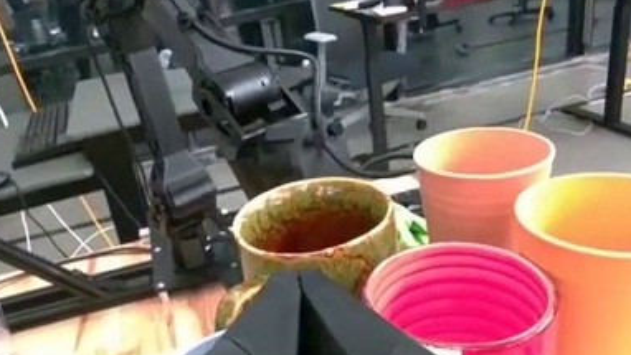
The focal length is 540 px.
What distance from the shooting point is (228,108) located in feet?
1.665

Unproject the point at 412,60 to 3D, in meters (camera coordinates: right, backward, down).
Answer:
(0.627, -3.687, -0.777)

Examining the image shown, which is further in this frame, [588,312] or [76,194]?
[76,194]

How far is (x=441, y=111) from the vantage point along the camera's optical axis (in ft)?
12.780

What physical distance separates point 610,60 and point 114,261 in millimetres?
3152

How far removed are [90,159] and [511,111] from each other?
3170 mm

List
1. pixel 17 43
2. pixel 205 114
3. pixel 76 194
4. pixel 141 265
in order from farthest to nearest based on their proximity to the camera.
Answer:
1. pixel 17 43
2. pixel 76 194
3. pixel 141 265
4. pixel 205 114

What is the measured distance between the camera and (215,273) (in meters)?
0.743

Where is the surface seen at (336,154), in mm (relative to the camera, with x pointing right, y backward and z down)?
(17, -496, -21)

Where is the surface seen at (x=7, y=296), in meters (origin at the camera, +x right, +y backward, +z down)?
(-0.461, -0.743, 0.178)

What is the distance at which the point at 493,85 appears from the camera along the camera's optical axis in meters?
4.245

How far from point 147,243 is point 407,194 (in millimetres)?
434

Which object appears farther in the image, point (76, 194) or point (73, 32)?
point (73, 32)

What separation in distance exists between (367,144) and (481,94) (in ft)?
3.605

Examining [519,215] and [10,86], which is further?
[10,86]

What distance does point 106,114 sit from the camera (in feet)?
3.940

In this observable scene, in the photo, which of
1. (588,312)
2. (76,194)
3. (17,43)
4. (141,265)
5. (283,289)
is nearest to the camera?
(283,289)

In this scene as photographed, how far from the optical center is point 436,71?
13.396ft

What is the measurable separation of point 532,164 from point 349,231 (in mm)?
128

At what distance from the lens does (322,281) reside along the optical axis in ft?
0.318

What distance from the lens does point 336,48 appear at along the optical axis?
350.6 centimetres

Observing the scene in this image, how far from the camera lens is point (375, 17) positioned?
247.8 cm

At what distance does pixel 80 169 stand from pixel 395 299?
1006 mm
